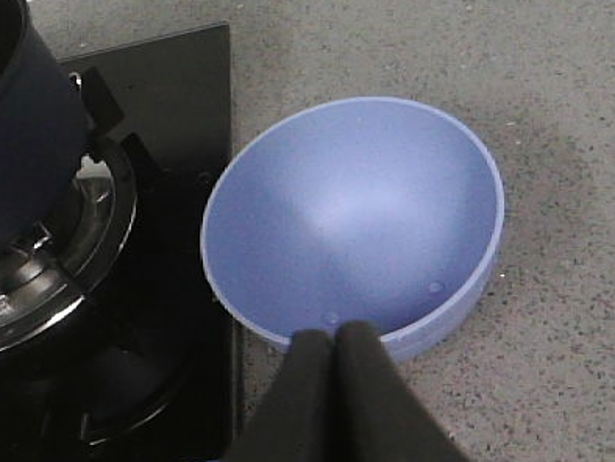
The z-distance from the camera to point [579, 177] is 43.2 centimeters.
Of point [269, 250] and point [327, 100], the camera is closer to point [269, 250].
The z-distance from the camera to point [372, 386] is 9.4 centimeters.
The z-distance from the camera to point [606, 325] is 37.8 centimeters.
Seen from the camera, point [175, 405] lies at a depth of 40.9 centimeters.
A string stretched from point [269, 250] to point [534, 381] would measure 15.3 centimeters.
Relative to the camera, point [534, 381] sits at a depth of 37.2 centimeters.
